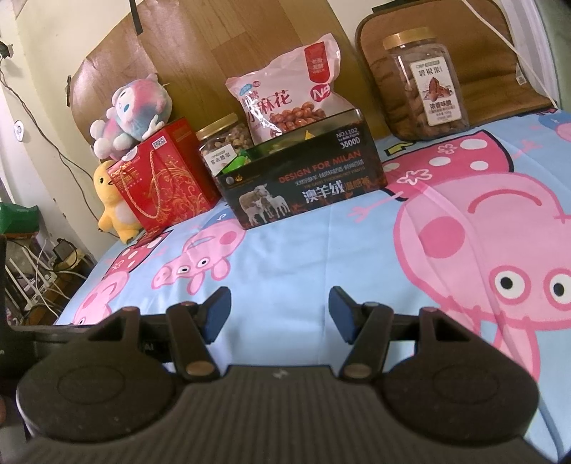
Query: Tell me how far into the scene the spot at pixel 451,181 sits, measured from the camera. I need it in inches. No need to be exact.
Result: 9
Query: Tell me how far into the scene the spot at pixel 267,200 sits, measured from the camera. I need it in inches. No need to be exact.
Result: 13
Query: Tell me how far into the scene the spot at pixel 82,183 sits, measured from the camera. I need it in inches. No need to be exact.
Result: 28
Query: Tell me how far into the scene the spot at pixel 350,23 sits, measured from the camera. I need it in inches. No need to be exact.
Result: 15
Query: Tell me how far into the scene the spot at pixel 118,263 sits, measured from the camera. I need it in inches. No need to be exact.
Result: 21
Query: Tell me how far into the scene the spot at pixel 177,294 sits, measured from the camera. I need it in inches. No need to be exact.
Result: 11
